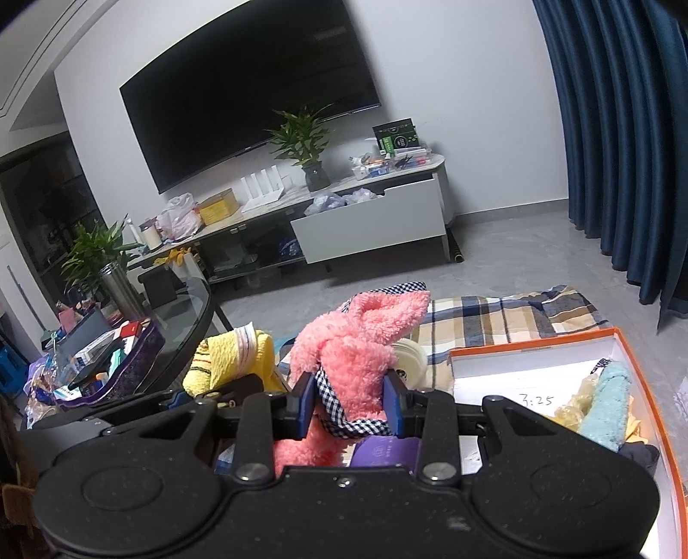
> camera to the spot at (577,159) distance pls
106.4 centimeters.
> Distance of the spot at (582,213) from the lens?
119.4 centimeters.
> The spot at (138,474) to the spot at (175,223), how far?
173.8 centimeters.
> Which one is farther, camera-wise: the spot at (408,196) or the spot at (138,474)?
The spot at (408,196).
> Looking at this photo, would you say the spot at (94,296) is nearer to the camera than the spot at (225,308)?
Yes.
